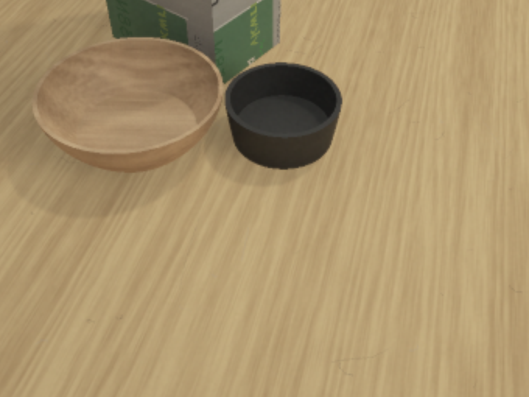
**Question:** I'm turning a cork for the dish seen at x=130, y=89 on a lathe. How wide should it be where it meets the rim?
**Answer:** approx. 3.0 inches

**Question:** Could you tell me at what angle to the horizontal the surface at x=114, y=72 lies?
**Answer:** approx. 58 degrees

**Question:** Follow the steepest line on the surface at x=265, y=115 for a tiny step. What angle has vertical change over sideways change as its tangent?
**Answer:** approx. 0 degrees

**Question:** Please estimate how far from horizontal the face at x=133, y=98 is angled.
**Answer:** approx. 2 degrees

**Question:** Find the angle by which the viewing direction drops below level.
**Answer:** approx. 48 degrees

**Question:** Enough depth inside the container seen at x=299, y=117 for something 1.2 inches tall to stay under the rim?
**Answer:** no

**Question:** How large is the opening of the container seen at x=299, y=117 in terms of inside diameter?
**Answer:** approx. 1.9 inches

